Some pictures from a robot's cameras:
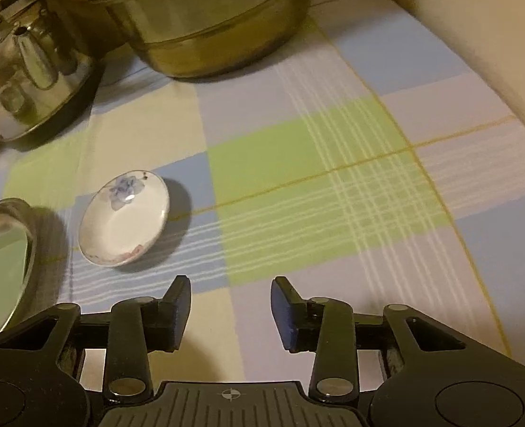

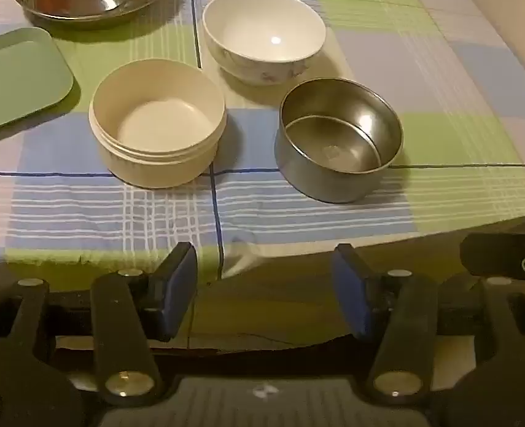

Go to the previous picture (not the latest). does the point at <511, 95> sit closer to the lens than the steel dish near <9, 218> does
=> yes
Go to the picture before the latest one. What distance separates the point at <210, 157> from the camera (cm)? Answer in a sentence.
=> The point at <210, 157> is at a depth of 34.6 cm.
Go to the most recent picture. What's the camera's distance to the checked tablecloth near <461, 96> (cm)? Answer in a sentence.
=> The checked tablecloth near <461, 96> lies at roughly 51.5 cm from the camera.
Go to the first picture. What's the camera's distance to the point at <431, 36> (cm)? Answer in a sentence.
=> From the lens, the point at <431, 36> is about 34.6 cm away.
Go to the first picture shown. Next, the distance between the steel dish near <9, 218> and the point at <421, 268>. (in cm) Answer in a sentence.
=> The estimated distance from the point at <421, 268> to the steel dish near <9, 218> is 45.2 cm.
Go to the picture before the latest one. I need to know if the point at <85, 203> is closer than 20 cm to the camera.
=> no
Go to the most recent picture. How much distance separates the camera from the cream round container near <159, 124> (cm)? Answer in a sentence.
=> The depth of the cream round container near <159, 124> is 42.1 cm.
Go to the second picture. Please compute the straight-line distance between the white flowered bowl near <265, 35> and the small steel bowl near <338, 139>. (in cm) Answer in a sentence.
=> distance from the white flowered bowl near <265, 35> to the small steel bowl near <338, 139> is roughly 14.1 cm
